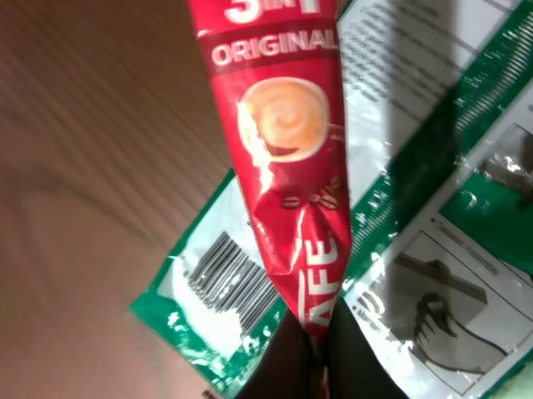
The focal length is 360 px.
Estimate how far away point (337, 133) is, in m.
0.070
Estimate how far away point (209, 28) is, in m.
0.066
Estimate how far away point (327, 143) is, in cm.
6.9
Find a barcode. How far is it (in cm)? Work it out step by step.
Pixel: (228, 280)
Edge pixels: (203, 256), (263, 315)
Apparent size = √((263 - 203)² + (315 - 256)²) = 84 px
Real size ≈ 3.6 cm
Depth = focal length × real size / apparent size = 360 × 3.6 / 84 = 15.4 cm
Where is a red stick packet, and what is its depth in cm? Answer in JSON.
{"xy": [267, 39], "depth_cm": 6.4}
